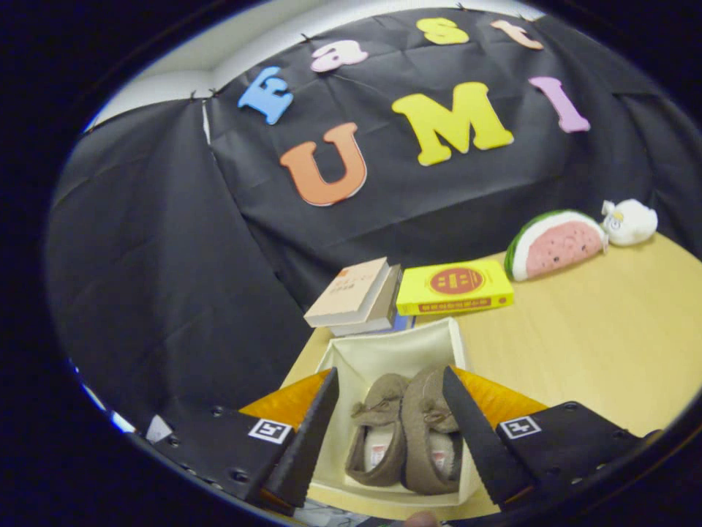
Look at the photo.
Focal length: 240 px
Compare the depth of the surface at <393, 119> and the surface at <368, 377>; which is closer to the camera?
Closer: the surface at <368, 377>
Compare the depth of the surface at <267, 167> and the surface at <580, 177>; which is closer to the camera?
Closer: the surface at <580, 177>
Say the depth of the surface at <402, 244>.
Somewhere near 83.8 cm.
What is the depth value of the surface at <229, 269>?
Maybe 87.3 cm.
